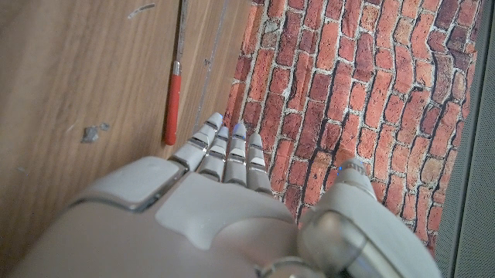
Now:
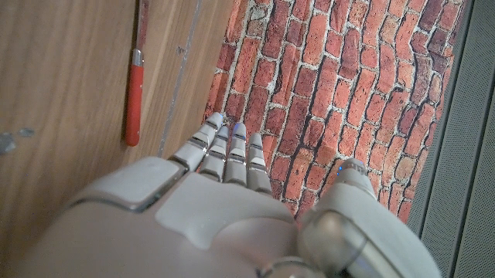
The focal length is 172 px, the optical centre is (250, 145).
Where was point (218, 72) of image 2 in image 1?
[235, 83]
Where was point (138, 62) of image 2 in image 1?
[177, 71]
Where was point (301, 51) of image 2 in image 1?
[314, 58]
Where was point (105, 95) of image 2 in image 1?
[153, 100]
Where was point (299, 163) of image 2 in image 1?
[317, 167]
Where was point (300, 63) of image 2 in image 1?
[314, 69]
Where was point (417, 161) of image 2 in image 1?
[445, 162]
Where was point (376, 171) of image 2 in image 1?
[399, 173]
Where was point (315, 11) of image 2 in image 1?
[327, 19]
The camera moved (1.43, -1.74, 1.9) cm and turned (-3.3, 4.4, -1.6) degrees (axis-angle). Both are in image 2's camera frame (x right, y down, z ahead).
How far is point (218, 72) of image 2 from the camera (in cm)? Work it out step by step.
Match in image 1: (235, 83)
Lens distortion: small, but non-square pixels can throw off triangulation
Depth by eye: about 57.4 cm
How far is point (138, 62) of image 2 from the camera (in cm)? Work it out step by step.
Match in image 1: (177, 71)
Lens distortion: small, but non-square pixels can throw off triangulation
Depth by eye: about 18.0 cm
